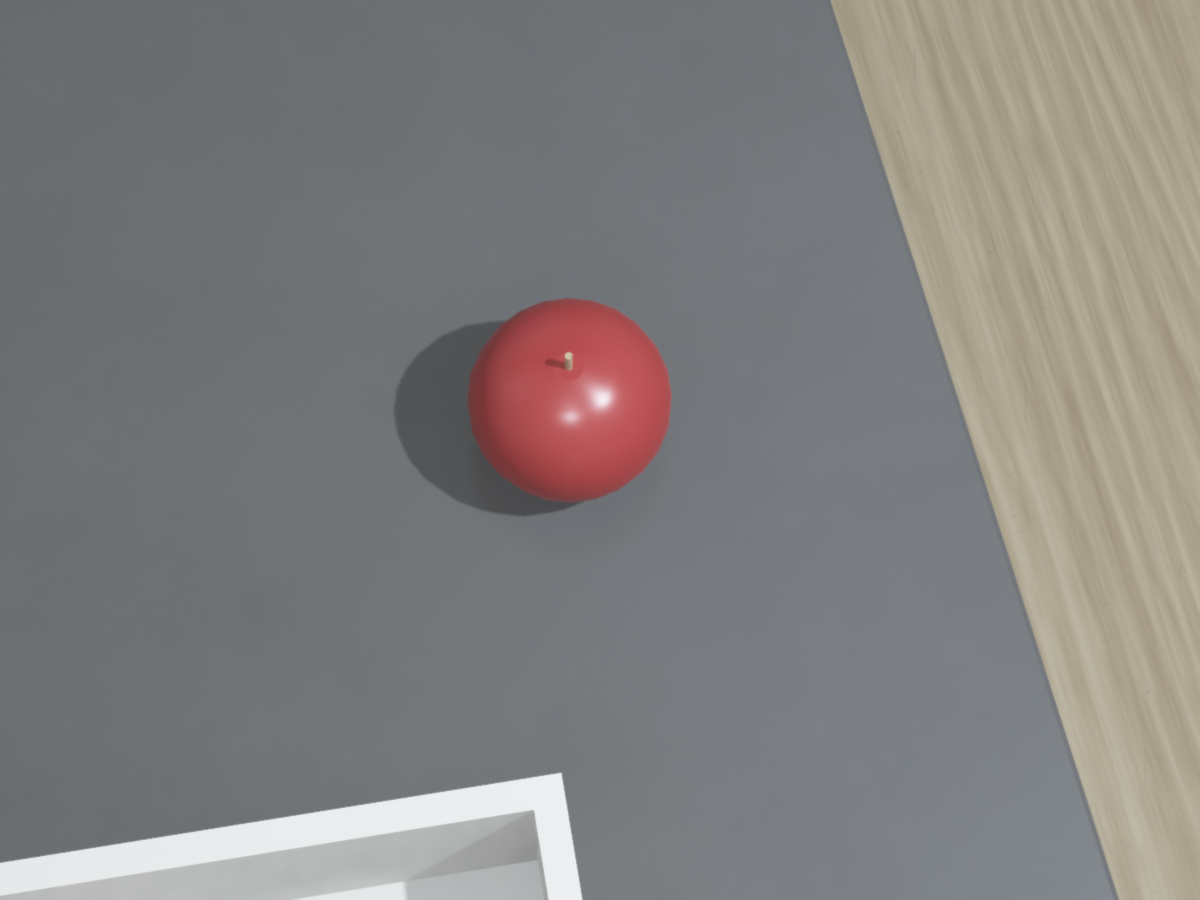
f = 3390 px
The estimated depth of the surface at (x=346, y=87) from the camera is 1.225 m.
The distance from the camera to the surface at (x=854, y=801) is 1.137 m.
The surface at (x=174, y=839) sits 1.056 m from the camera.
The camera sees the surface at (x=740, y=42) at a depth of 1.231 m.
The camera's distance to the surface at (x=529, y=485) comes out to 1.137 m.
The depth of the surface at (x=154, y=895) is 1.084 m.
